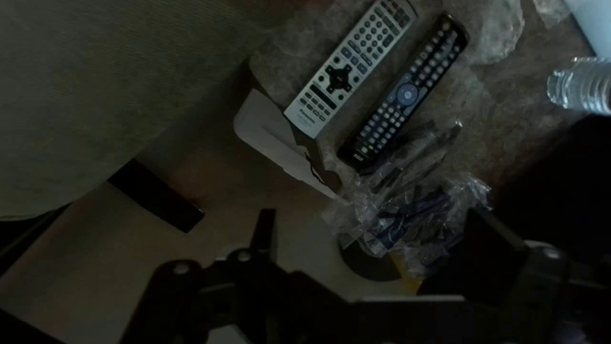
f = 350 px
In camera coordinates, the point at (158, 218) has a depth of 105.6 centimeters.
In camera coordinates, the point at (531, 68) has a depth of 45.7 centimeters.
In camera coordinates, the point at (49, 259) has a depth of 104.5 centimeters.
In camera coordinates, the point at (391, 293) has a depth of 129.1 centimeters.
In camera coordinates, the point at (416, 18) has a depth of 41.3 centimeters.
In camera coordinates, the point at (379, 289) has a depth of 128.1 centimeters.
